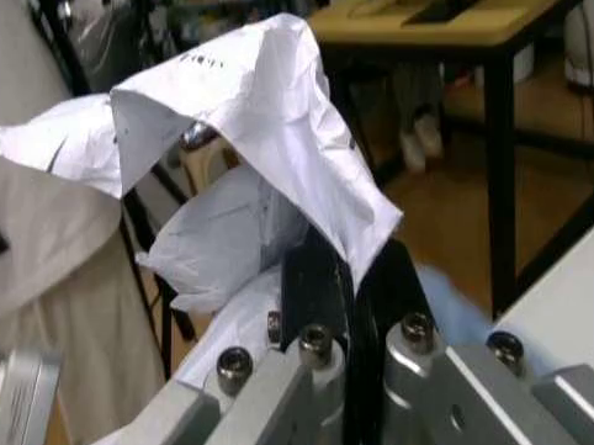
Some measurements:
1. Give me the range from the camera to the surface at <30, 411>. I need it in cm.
18.6cm
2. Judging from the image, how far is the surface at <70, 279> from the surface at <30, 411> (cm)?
49.3cm
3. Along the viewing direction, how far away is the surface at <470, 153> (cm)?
210.1cm
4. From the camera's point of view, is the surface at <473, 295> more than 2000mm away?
no
